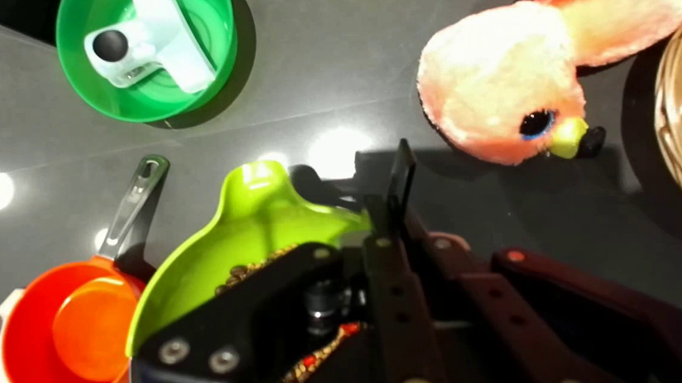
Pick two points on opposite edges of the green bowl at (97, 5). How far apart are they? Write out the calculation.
Physical span ≈ 12.3 cm
Edges: (56, 42), (236, 42)
Span in pixels = 236 − 56 = 180 px
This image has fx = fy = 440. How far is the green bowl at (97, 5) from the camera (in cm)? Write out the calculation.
Depth = focal length × physical span ÷ span in pixels = 440 × 12.3 ÷ 180 = 30.1 cm
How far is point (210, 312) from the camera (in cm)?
9.6
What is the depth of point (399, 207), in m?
0.149
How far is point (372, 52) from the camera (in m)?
0.304
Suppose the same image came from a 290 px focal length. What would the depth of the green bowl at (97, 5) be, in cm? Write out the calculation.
Depth = focal length × physical span ÷ span in pixels = 290 × 12.3 ÷ 180 = 19.8 cm
